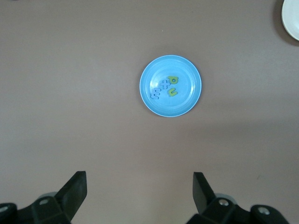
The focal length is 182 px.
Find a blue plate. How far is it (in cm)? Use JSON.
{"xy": [170, 109], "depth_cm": 61.0}
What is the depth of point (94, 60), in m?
0.62
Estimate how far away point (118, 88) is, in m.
0.63
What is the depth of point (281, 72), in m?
0.58
